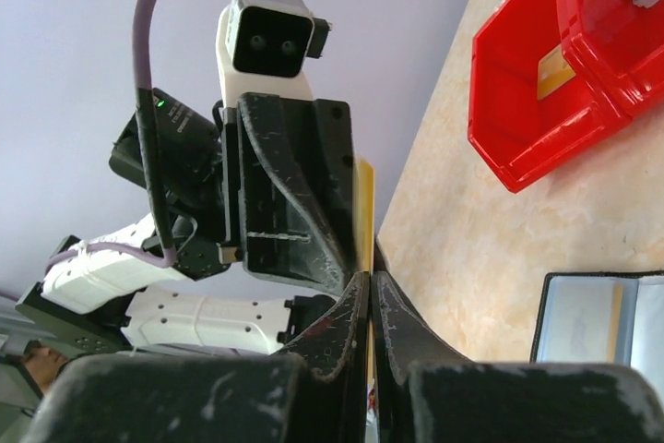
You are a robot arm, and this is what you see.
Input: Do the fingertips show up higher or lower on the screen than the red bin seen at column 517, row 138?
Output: The fingertips are lower in the camera image.
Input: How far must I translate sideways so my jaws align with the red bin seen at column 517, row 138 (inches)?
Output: About 5.2 in to the right.
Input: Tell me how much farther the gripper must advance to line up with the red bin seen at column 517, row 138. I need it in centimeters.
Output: Approximately 22.7 cm.
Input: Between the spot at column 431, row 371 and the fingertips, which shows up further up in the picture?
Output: The fingertips are further up in the picture.
